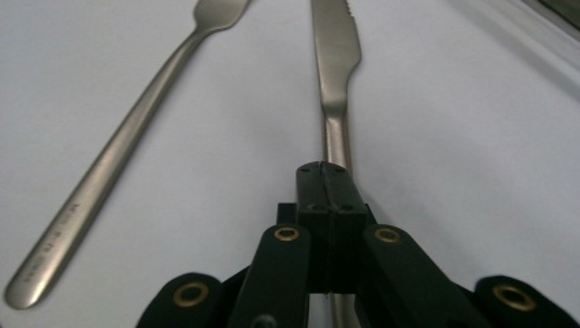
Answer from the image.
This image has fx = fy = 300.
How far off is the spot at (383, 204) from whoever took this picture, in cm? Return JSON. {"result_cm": 11.5}
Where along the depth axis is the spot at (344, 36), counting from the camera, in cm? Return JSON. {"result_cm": 14.2}
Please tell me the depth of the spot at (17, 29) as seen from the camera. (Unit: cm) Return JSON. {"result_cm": 14.1}
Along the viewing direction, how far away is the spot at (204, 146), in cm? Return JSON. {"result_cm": 12.2}
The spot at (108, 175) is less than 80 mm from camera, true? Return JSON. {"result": false}
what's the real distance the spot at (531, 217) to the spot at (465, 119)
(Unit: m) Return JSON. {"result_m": 0.046}
